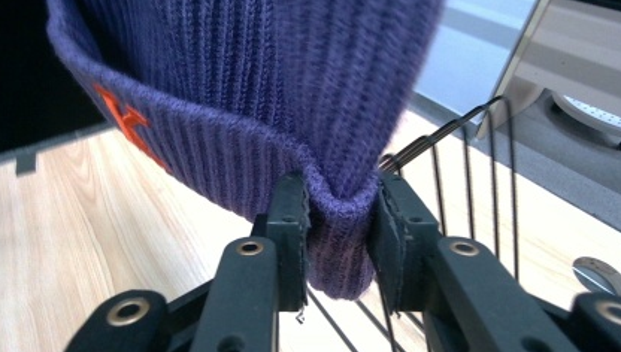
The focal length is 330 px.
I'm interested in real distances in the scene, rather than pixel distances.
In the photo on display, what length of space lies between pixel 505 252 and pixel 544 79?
44.75 inches

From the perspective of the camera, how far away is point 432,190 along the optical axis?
0.414m

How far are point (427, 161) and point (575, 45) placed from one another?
1028 millimetres

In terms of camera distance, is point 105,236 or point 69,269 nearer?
point 69,269

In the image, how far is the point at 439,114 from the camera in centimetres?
152.6

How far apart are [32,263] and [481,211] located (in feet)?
1.618

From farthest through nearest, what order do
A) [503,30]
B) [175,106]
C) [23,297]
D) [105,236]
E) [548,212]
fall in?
[503,30], [548,212], [105,236], [23,297], [175,106]

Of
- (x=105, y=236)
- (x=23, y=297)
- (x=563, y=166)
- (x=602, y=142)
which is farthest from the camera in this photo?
(x=602, y=142)

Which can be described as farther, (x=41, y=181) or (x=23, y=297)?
(x=41, y=181)

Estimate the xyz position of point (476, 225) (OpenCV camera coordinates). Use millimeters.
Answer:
(193, 58, 374)

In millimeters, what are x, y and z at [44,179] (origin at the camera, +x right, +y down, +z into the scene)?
(-337, 5, 408)

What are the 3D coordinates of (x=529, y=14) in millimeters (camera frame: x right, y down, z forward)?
(755, -559, 1107)

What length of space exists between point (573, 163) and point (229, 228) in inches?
60.90

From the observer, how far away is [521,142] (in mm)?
1439

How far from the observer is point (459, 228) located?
0.369 m

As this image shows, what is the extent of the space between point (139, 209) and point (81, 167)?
123 millimetres

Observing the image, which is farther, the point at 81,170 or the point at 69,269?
the point at 81,170

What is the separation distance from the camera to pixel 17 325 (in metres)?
0.281

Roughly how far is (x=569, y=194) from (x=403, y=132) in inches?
43.74

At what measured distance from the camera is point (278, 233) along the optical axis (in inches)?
2.70

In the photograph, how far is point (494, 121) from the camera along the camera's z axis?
4.763ft

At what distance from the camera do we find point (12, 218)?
0.362 meters

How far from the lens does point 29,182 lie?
15.84 inches
